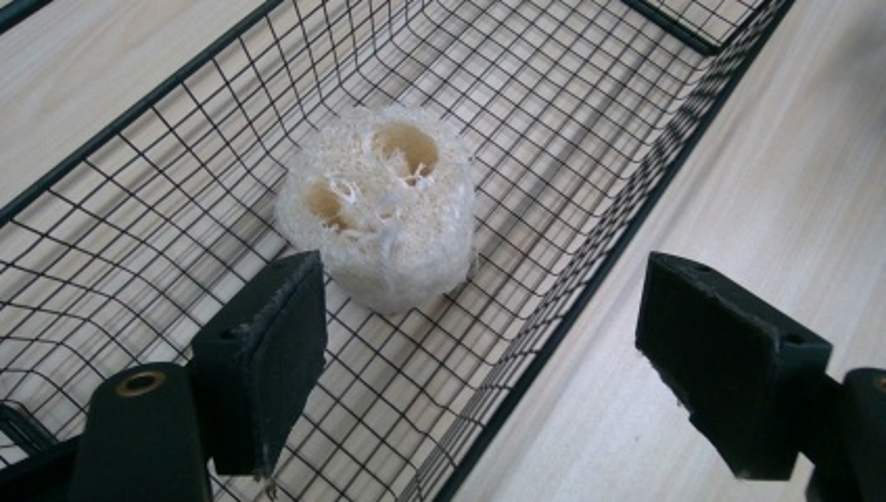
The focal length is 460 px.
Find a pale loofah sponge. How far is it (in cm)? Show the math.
Position in the image: (377, 195)
Opposite edges: (331, 273), (453, 130)
Span in pixels = √((453 − 331)² + (273 − 130)²) = 188 px
True span ≈ 5.7 cm
Depth = focal length × true span ÷ span in pixels = 460 × 5.7 ÷ 188 = 13.9 cm
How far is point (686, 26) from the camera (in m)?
0.270
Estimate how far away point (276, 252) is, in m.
0.209
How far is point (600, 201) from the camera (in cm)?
23.1
